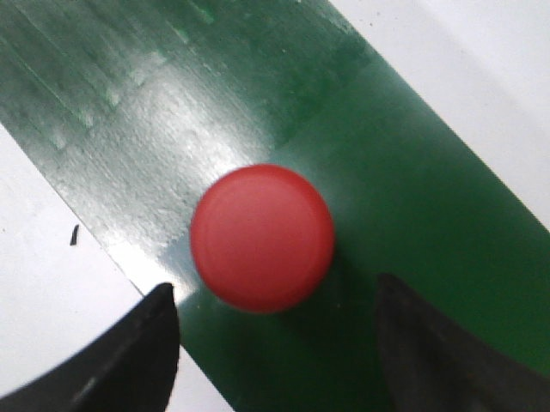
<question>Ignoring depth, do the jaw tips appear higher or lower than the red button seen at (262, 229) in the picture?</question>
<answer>lower</answer>
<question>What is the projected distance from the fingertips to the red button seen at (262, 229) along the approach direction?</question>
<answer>11 millimetres</answer>
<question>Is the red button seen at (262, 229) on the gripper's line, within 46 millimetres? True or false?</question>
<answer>true</answer>
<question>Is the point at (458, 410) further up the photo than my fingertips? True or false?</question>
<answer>false</answer>
